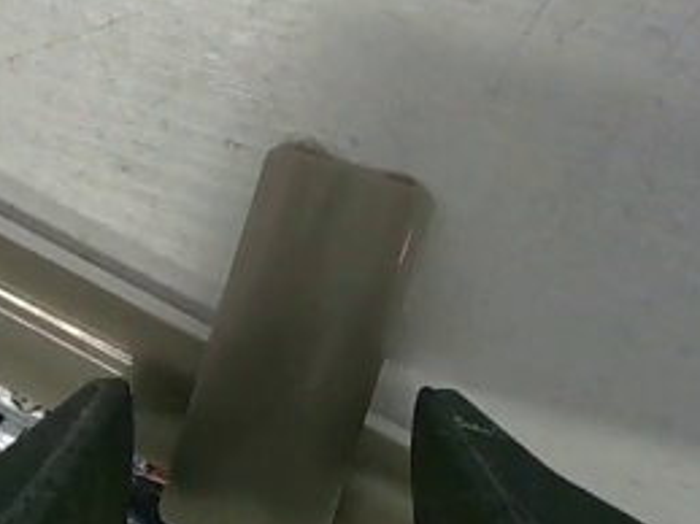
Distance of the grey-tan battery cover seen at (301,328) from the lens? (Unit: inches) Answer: 5.6 inches.
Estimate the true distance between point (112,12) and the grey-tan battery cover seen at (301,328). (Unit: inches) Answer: 2.0 inches.
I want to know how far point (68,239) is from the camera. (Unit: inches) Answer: 6.5 inches.
